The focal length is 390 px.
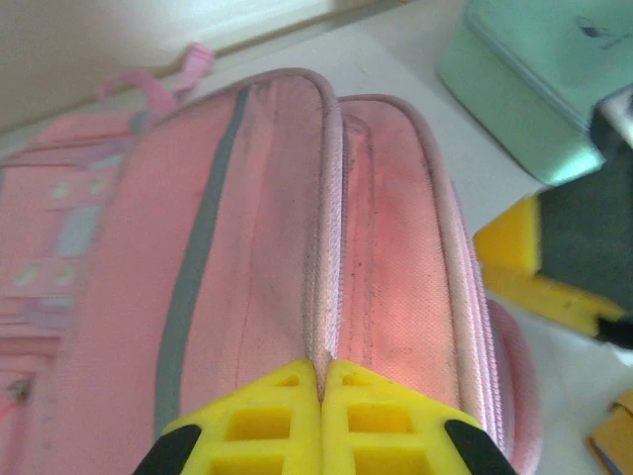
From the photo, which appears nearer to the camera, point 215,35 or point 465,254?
point 465,254

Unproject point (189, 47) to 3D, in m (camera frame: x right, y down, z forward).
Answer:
(-0.148, -0.219, 0.446)

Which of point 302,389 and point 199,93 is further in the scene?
point 199,93

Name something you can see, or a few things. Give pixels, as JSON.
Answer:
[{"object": "bag", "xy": [258, 248]}]

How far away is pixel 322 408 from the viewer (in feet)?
0.227

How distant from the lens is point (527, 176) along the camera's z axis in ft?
1.451

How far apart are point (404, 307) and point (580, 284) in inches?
3.21

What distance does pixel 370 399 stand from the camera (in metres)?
0.072

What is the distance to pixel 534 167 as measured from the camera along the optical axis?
431 mm

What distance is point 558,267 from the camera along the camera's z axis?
14.7cm

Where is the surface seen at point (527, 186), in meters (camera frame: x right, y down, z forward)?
(0.238, -0.057, 0.436)

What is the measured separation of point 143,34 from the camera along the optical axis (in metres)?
0.402

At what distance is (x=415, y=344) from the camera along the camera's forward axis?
10.2 cm

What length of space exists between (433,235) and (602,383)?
357 mm

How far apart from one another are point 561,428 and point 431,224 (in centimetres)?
32.7

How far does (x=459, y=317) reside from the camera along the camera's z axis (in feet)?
0.327

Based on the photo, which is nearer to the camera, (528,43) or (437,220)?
(437,220)
